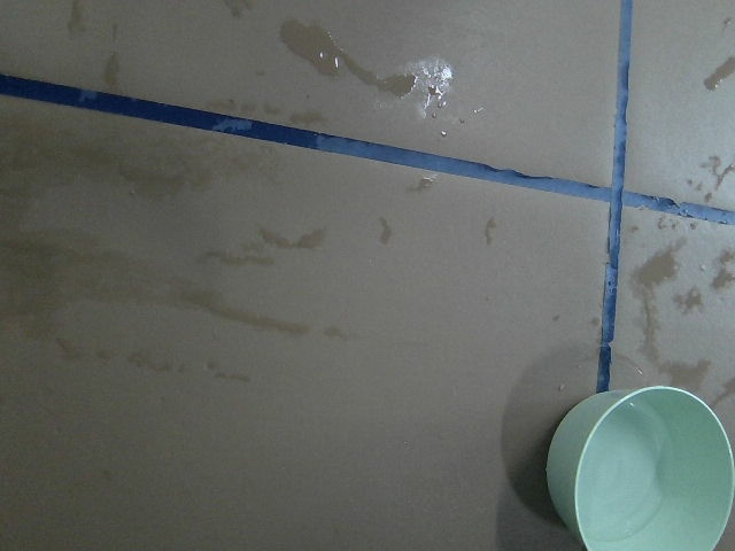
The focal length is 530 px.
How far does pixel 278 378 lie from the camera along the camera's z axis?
0.991 ft

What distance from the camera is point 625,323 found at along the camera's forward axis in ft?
1.213

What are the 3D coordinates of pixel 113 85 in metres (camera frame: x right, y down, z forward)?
(-0.135, -0.102, 0.281)

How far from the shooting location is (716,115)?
39.8 cm

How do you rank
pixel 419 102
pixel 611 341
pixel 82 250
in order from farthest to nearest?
pixel 611 341
pixel 419 102
pixel 82 250

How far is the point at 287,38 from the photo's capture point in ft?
1.010

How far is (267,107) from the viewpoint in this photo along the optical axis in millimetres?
304

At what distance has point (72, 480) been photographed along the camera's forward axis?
0.890 feet

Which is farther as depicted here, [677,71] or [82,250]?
[677,71]

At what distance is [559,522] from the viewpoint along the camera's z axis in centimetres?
35.1

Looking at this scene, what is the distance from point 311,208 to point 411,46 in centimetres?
12.0

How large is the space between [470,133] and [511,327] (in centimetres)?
12.7

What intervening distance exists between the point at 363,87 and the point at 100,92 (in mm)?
144

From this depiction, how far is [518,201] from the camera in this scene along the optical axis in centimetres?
34.8

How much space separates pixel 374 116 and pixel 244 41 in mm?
85

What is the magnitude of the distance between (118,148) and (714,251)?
40.7 cm

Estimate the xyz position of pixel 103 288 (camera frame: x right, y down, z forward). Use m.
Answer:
(-0.137, 0.005, 0.278)

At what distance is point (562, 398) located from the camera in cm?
35.4

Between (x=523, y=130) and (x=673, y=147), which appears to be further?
(x=673, y=147)

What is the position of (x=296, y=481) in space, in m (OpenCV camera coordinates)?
(-0.040, 0.115, 0.303)

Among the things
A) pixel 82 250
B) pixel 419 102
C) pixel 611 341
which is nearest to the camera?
pixel 82 250

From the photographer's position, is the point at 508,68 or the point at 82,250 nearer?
the point at 82,250

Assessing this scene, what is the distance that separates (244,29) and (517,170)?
0.188m
